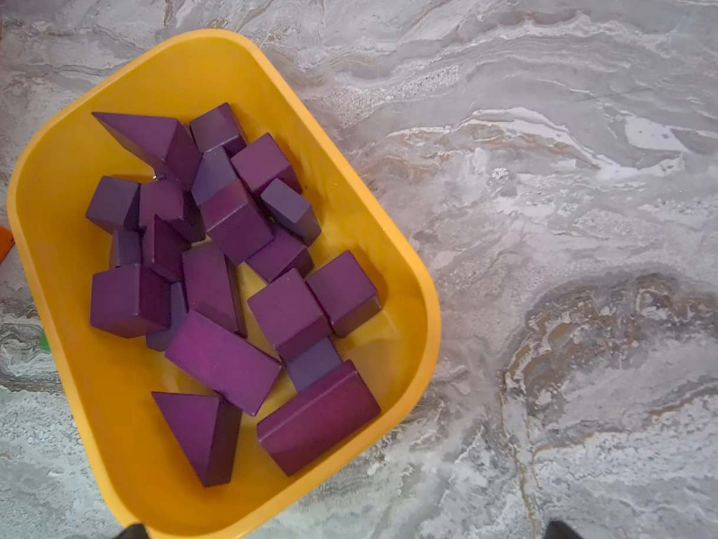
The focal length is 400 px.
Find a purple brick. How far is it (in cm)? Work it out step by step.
Pixel: (231, 367)
Edge pixels: (177, 332), (269, 392)
Apparent size = √((269 - 177)² + (392 - 332)²) = 110 px
Physical size ≈ 6.2 cm
Distance = focal length × physical size / apparent size = 400 × 6.2 / 110 = 22.5 cm
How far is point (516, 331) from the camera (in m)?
0.220
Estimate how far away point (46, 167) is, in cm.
24.0
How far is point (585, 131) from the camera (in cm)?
24.6
